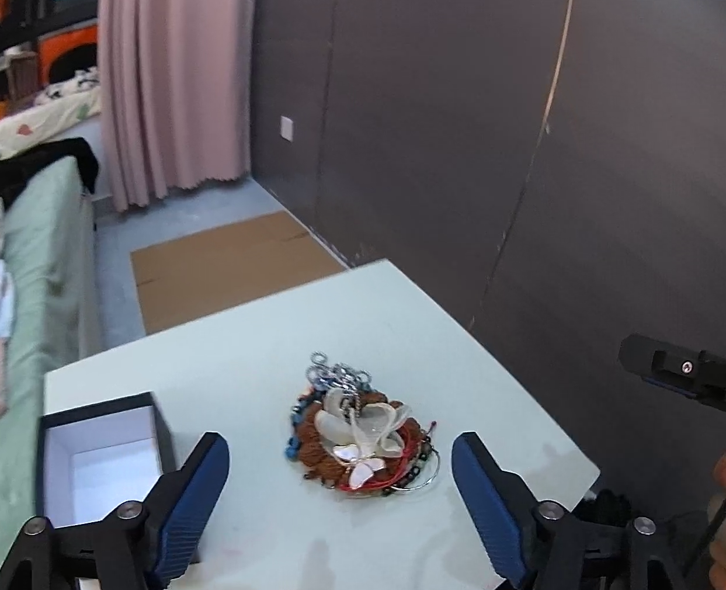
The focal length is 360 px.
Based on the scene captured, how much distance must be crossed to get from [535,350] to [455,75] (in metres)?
0.619

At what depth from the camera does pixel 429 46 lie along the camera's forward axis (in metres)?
0.688

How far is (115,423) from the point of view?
21.4 cm

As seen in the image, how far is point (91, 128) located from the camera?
111.6 centimetres

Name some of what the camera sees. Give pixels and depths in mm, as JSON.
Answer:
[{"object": "open black box", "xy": [102, 461], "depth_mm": 215}, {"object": "white table", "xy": [277, 548], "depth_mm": 199}, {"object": "dark wall panel", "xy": [511, 139], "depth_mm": 621}]

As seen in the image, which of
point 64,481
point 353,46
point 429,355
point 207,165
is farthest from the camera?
point 207,165

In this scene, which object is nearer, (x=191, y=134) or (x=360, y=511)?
(x=360, y=511)

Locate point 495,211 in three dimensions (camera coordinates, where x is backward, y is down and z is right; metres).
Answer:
(-0.711, -0.180, 0.278)

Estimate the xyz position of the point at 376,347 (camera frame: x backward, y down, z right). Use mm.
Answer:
(-363, 53, 14)

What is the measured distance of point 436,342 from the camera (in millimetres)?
378

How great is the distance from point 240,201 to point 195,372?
1440mm

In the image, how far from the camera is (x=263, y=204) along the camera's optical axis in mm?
1584

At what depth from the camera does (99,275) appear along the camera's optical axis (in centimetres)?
107.5

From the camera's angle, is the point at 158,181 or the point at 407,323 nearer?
the point at 407,323

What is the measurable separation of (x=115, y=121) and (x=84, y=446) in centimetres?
148.9

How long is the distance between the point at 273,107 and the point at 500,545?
1644 millimetres

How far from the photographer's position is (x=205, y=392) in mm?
292

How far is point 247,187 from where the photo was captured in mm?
1721
